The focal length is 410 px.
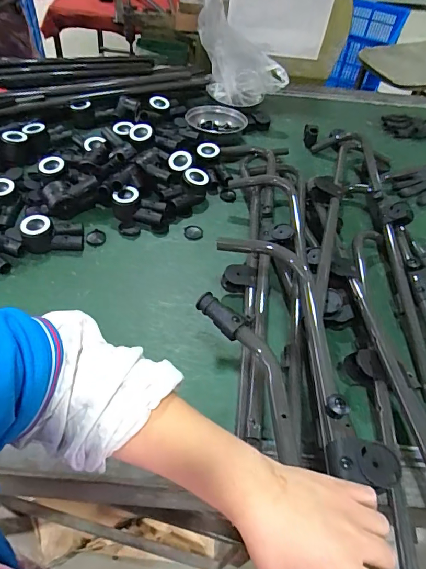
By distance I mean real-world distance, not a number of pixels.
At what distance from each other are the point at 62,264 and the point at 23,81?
56.3 cm

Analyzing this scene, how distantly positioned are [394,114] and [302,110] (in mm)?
277

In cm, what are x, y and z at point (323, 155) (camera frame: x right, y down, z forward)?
(27.2, -31.9, 99.5)

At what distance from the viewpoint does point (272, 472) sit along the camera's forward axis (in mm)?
333

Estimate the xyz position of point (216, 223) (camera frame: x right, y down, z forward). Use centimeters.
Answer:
(0.6, -12.3, 81.3)

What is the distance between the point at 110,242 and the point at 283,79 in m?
0.606

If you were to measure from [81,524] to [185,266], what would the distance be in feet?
2.498

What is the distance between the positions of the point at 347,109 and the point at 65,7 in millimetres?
1094

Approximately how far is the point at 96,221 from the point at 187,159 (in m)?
0.230

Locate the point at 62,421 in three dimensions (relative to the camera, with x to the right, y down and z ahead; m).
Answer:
(-0.118, 0.106, 0.323)

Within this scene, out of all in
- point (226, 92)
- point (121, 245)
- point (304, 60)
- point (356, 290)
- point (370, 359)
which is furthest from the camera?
point (304, 60)

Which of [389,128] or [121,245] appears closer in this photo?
[121,245]

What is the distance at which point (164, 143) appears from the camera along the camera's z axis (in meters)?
0.876

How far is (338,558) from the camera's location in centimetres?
30.5

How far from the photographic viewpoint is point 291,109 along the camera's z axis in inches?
43.22

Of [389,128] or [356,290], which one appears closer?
[356,290]

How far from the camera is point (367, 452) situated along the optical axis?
0.387 m

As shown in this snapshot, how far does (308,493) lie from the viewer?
32.8 cm

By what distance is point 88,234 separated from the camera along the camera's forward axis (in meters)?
0.756

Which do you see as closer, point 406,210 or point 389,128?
point 406,210

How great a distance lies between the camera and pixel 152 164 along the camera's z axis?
2.703 ft

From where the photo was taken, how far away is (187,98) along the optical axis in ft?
3.541

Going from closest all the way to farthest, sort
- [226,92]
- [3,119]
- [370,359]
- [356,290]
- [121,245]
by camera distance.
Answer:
[370,359]
[356,290]
[121,245]
[3,119]
[226,92]
